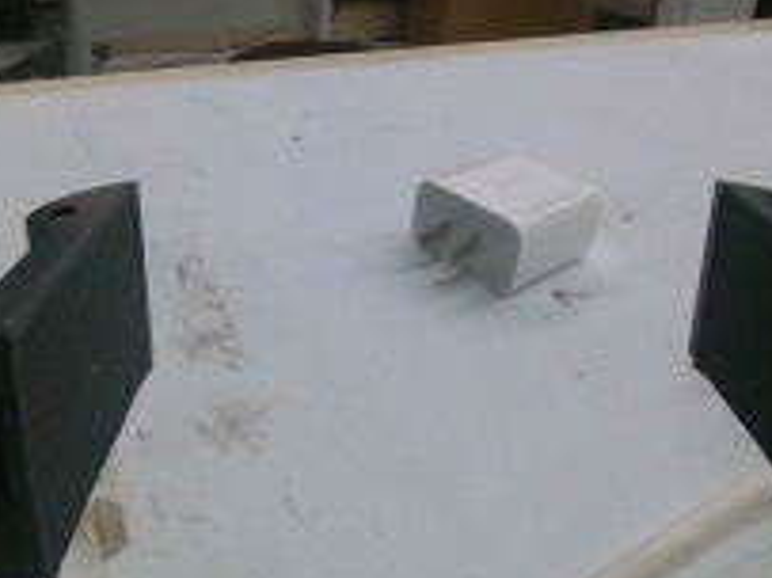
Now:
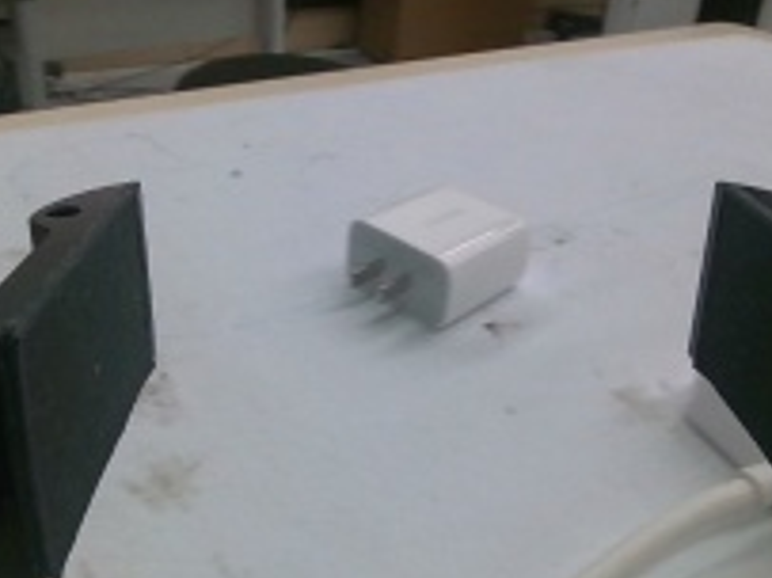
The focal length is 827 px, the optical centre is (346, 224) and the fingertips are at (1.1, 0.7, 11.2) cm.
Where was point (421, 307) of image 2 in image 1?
[488, 272]
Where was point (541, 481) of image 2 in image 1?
[614, 444]
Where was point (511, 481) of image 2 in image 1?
[583, 443]
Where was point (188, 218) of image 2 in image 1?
[250, 178]
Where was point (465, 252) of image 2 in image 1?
[536, 217]
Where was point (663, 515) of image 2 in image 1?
[739, 484]
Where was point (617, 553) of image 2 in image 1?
[699, 514]
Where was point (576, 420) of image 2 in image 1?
[648, 388]
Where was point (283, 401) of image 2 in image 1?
[349, 354]
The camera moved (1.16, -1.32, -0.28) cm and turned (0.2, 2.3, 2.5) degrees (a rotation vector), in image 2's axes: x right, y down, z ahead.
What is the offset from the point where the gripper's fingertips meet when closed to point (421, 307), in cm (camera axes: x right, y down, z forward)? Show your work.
Match in image 1: (488, 272)
Lens distortion: small
With the camera's turn undone = (488, 272) rotated by (-0.2, -2.3, -2.5) degrees = (456, 269)
Parallax in y = 269 - 307 = -38 px
Pixels from centre = 269 - 224 = 45 px
Depth = (focal length × move down - pixels from centre × move ahead) / parallax = (827 × (-1.32) - 45 × (-0.28)) / (-38) = (-1091.64 - (-12.6)) / (-38) = -1079.04 / (-38) = 28.4 cm
Right of the camera = (x - centre x) × depth / focal length = (421 - 346) × 28.4 / 827 = 2.6 cm
Down from the camera = (y - centre y) × depth / focal length = (307 - 224) × 28.4 / 827 = 2.9 cm
From the fingertips = (right, down, depth) - fingertips = (2.6, 2.9, 28.4) - (1.1, 0.7, 11.2) = (1.5, 2.2, 17.2) cm
Would the fingertips close on that exact spot? no
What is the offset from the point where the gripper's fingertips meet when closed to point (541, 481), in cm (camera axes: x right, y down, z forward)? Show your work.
Match in image 1: (614, 444)
Lens distortion: small
With the camera's turn undone = (614, 444) rotated by (-0.2, -2.3, -2.5) degrees = (587, 433)
Parallax in y = 433 - 481 = -48 px
Pixels from centre = 433 - 224 = 209 px
Depth = (focal length × move down - pixels from centre × move ahead) / parallax = (827 × (-1.32) - 209 × (-0.28)) / (-48) = (-1091.64 - (-58.52)) / (-48) = -1033.12 / (-48) = 21.5 cm
Right of the camera = (x - centre x) × depth / focal length = (541 - 346) × 21.5 / 827 = 5.1 cm
Down from the camera = (y - centre y) × depth / focal length = (481 - 224) × 21.5 / 827 = 6.7 cm
From the fingertips = (right, down, depth) - fingertips = (5.1, 6.7, 21.5) - (1.1, 0.7, 11.2) = (4.0, 6.0, 10.3) cm
Would the fingertips close on that exact spot? no
